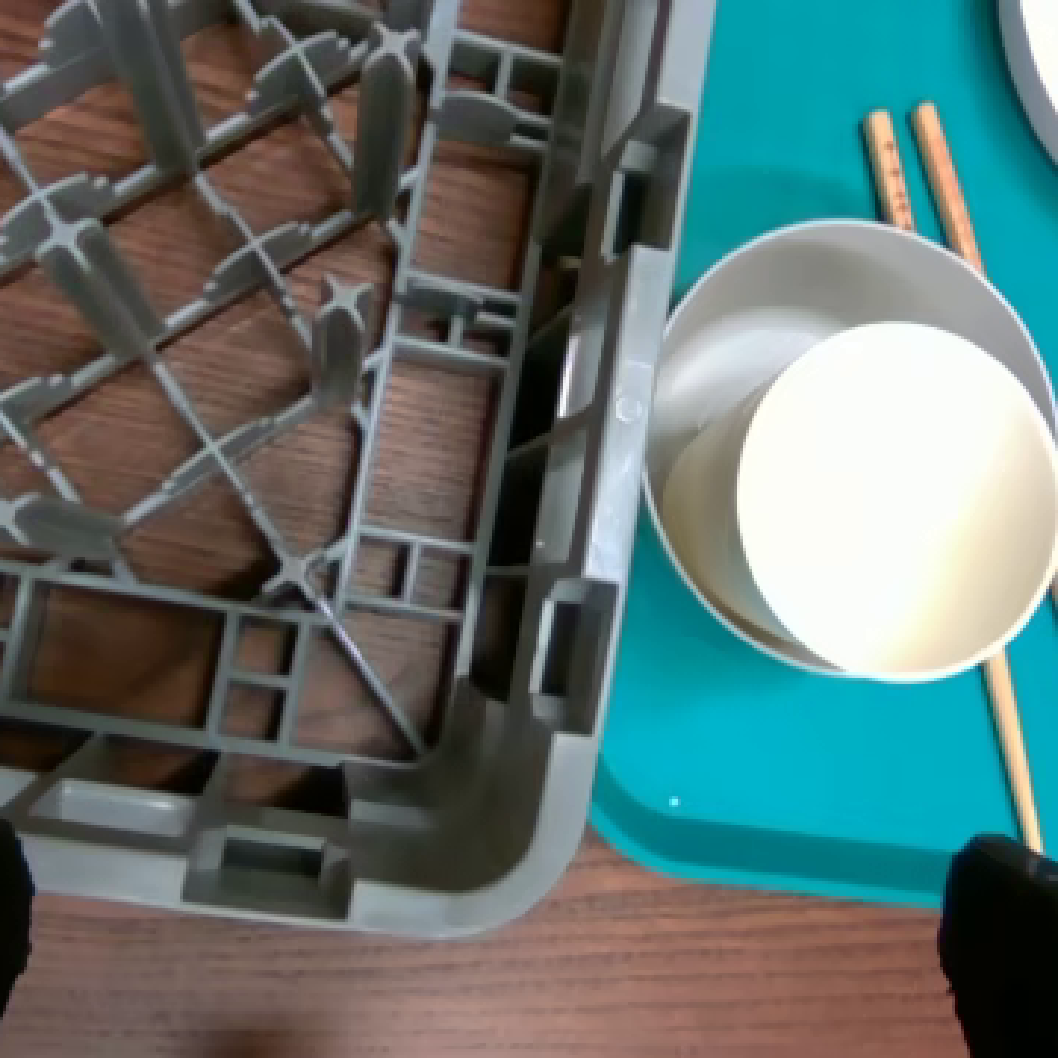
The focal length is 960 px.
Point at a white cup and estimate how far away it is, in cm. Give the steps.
Position in the image: (862, 496)
Opposite edges: (742, 623), (1033, 402)
Apparent span = √((1033 − 742)² + (623 − 402)²) = 365 px
True span ≈ 7.8 cm
Depth = focal length × true span ÷ apparent span = 960 × 7.8 ÷ 365 = 20.5 cm
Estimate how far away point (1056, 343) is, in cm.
31.1
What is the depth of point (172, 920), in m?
0.259
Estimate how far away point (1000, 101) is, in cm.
31.2
